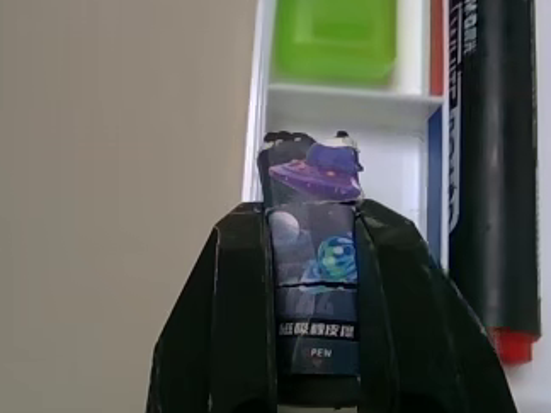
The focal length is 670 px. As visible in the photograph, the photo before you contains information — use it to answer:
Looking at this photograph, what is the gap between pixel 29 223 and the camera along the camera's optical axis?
141 millimetres

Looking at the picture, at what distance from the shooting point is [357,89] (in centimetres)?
14.3

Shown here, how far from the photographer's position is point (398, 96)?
0.136m

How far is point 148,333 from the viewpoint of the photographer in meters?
0.138

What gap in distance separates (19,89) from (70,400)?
69 mm

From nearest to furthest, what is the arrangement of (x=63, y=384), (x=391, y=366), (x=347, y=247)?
(x=391, y=366)
(x=347, y=247)
(x=63, y=384)

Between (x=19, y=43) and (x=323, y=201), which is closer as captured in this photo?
(x=323, y=201)

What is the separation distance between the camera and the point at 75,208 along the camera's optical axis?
14.2cm

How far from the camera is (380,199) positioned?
140 mm

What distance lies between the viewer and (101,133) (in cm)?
14.6

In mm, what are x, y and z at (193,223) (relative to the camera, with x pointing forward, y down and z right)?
(143, 4, -18)

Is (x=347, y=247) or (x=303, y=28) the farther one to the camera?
(x=303, y=28)

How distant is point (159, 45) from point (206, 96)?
0.017 m

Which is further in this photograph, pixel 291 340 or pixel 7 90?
pixel 7 90

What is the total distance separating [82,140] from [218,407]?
0.282 feet

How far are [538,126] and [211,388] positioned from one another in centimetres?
9.9

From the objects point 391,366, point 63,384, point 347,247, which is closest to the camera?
point 391,366

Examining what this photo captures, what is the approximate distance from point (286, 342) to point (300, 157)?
0.030 m

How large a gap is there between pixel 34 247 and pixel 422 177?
0.272 ft

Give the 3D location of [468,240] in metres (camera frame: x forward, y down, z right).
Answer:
(0.130, 0.006, 0.037)

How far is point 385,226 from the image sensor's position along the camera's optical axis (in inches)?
4.10

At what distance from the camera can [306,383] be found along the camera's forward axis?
9.8 cm

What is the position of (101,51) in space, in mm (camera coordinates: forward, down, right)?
(150, -35, -40)
